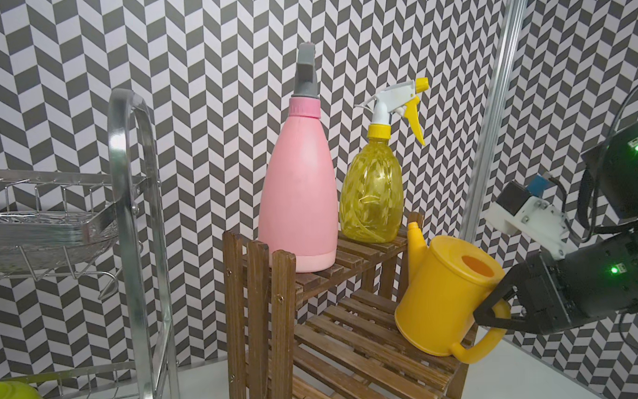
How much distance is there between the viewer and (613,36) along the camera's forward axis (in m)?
0.645

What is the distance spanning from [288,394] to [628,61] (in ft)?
2.594

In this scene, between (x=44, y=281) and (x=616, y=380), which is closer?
(x=44, y=281)

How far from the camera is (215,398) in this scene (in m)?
0.470

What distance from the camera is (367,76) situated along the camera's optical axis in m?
0.648

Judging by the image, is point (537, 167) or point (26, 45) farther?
point (537, 167)

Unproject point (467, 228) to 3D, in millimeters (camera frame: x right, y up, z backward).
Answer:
(419, -81, -896)

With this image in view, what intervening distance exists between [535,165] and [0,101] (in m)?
0.960

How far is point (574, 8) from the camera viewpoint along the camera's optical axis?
2.294ft

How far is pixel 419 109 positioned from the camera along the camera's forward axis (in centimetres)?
73.8

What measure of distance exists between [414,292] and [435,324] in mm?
41

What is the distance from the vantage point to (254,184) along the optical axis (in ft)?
1.872

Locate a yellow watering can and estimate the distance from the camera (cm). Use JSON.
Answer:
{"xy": [443, 291], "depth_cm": 35.5}

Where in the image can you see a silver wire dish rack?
(123, 203)

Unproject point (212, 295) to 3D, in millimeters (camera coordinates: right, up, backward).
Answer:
(-198, -172, -562)

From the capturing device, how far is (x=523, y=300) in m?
0.299

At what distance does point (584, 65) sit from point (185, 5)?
2.443 feet

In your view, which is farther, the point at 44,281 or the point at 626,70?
the point at 626,70

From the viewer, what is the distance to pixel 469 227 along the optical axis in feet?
2.932
